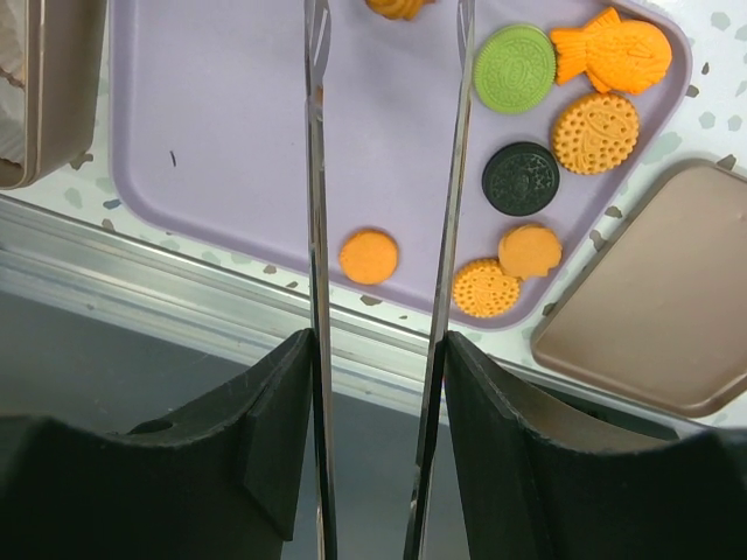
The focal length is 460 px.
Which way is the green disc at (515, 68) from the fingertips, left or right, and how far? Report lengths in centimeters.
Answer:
Maybe 7.4 cm to the right.
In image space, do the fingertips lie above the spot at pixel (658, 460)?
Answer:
Yes.
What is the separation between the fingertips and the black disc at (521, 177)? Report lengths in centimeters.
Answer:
About 17.6 cm.
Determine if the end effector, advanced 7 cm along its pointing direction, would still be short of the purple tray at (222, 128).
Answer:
Yes.
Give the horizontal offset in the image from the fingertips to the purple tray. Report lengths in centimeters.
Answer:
That's 9.9 cm to the left.
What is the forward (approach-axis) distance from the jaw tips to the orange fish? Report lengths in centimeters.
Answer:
That'd be 16.4 cm.
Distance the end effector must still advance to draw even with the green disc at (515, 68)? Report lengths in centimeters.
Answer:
About 17.0 cm, forward only.
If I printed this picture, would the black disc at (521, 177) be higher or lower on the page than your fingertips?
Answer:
In the picture, the black disc at (521, 177) appears higher than the fingertips.
